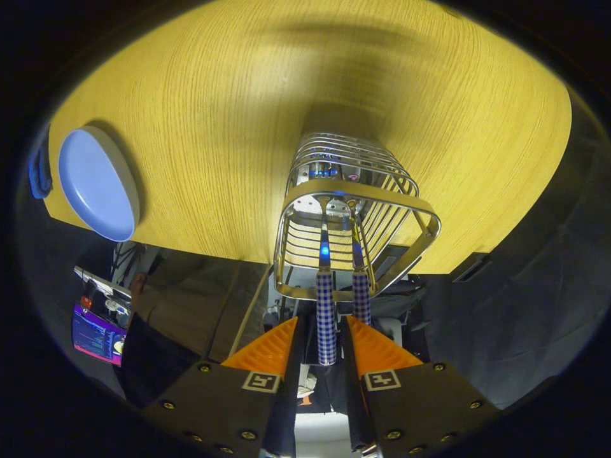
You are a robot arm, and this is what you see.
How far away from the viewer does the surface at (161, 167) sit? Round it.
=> About 19 centimetres
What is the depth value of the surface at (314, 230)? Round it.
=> About 25 centimetres
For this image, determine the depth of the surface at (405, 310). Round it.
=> About 99 centimetres
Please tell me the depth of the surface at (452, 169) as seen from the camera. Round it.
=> About 17 centimetres
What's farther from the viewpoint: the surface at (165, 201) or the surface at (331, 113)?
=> The surface at (165, 201)
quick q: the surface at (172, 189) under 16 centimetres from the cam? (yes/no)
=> No
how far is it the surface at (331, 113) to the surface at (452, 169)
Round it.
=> About 14 centimetres
